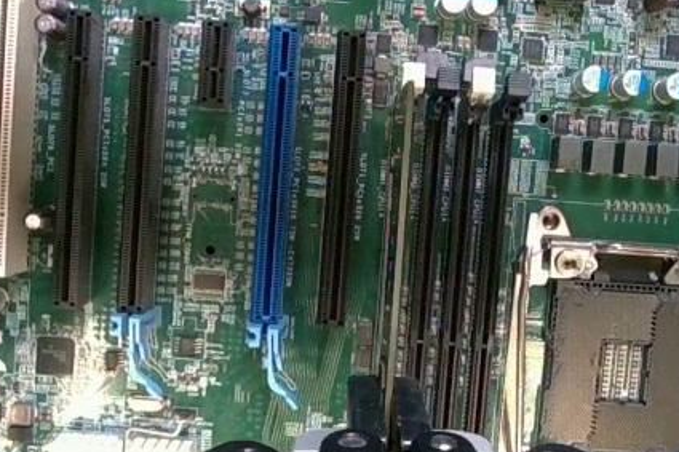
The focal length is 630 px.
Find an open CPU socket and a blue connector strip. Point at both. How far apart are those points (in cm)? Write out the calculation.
Open CPU socket: at (622, 363), depth ≈ 20.2 cm
Blue connector strip: at (273, 170), depth ≈ 19.2 cm
Gap in the image plane ≈ 12.7 cm
Depth gap = 20.2 - 19.2 = 1.0 cm
Total distance = √(gap in the image plane² + depth gap²) = √(12.7² + 1.0²) = 12.7 cm
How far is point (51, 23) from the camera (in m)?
0.181
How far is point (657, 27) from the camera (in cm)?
19.8
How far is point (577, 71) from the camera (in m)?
0.198
